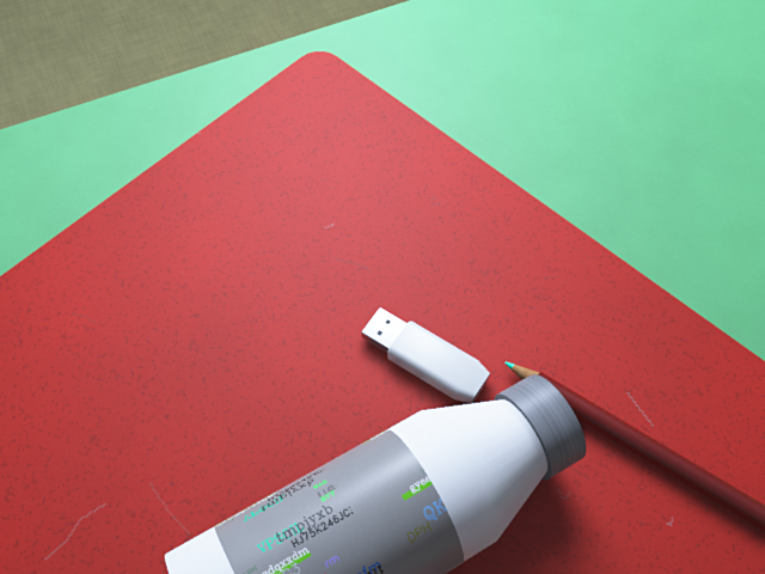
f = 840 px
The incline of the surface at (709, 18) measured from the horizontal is 0 degrees.
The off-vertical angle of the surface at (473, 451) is 69 degrees.
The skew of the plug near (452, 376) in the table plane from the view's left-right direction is 34 degrees.
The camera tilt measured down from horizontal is 60 degrees.
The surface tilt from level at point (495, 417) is 29 degrees.
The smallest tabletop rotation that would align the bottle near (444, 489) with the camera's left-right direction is 31 degrees.
